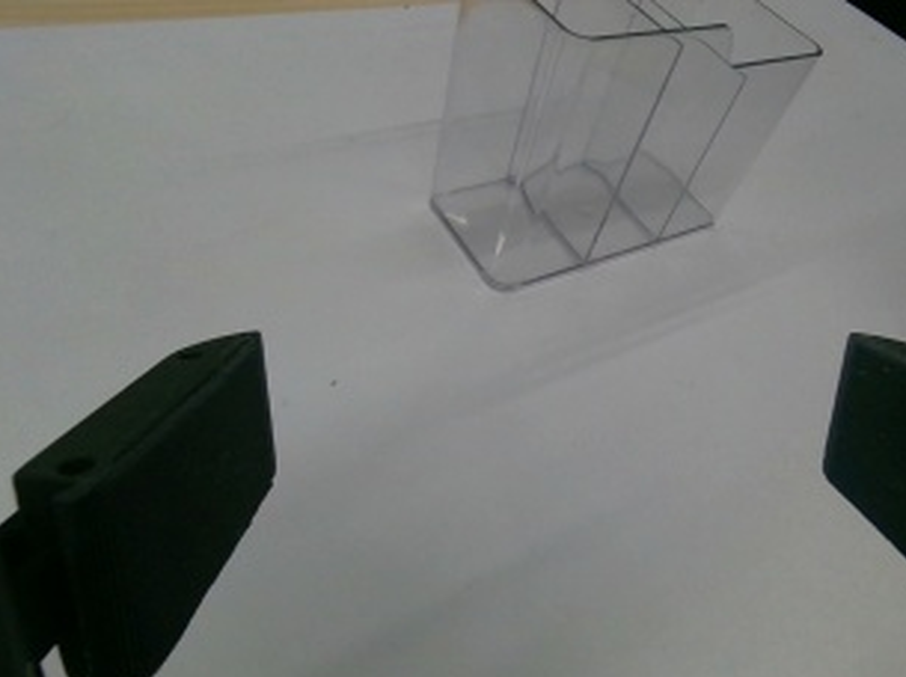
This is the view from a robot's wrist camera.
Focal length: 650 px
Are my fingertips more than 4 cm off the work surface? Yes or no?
yes

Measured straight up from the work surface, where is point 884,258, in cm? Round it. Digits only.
0

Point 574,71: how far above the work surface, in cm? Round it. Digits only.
9

